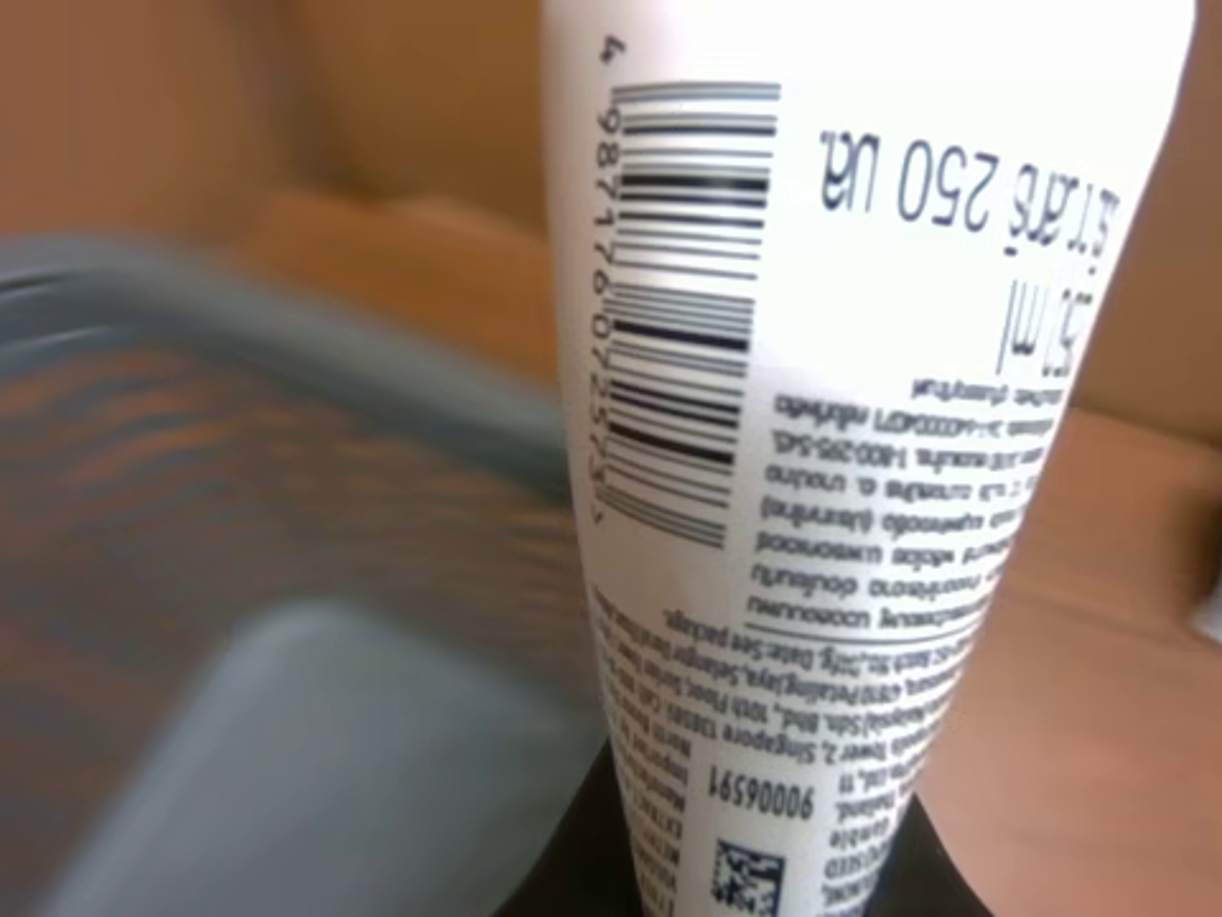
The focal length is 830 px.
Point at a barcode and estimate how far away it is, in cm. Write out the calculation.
Position in the image: (701, 126)
Edge pixels: (648, 523), (698, 83)
Size in pixels = √((698 - 648)² + (523 - 83)²) = 443 px
True size ≈ 3.1 cm
Depth = focal length × true size / size in pixels = 830 × 3.1 / 443 = 5.8 cm
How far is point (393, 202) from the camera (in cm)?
67.3
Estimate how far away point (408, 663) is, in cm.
45.7
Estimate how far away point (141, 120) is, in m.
0.539
